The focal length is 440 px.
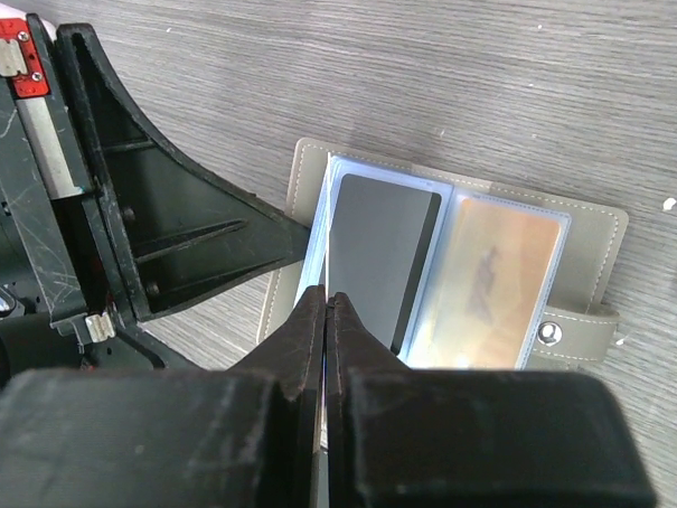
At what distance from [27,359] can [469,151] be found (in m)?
0.324

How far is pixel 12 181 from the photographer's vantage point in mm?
119

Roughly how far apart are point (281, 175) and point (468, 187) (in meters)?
0.111

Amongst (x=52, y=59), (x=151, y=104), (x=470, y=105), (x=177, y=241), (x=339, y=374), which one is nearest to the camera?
(x=339, y=374)

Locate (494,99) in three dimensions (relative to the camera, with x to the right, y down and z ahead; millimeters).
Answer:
(74, -74, 208)

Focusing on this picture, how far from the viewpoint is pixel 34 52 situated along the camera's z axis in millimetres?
117

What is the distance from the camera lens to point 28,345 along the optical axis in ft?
1.022

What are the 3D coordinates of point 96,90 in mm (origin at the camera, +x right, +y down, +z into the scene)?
(-78, -53, 139)

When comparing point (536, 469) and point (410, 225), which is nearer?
point (536, 469)

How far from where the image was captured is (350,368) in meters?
0.082

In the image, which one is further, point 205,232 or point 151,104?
point 151,104

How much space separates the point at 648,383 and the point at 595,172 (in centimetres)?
9.3

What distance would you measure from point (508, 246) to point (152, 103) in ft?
0.868

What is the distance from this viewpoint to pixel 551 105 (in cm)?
19.8

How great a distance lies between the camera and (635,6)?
7.13 inches

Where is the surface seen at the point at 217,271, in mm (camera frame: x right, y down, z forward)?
(-50, 7, 181)

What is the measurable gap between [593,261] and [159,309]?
7.22 inches

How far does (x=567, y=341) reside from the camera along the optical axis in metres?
0.187

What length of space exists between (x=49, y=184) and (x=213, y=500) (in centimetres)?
12.7

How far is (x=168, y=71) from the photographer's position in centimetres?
30.2

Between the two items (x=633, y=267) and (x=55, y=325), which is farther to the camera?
(x=633, y=267)

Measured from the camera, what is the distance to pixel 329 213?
0.634 feet

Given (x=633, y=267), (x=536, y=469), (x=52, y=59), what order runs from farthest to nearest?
(x=633, y=267) > (x=52, y=59) > (x=536, y=469)
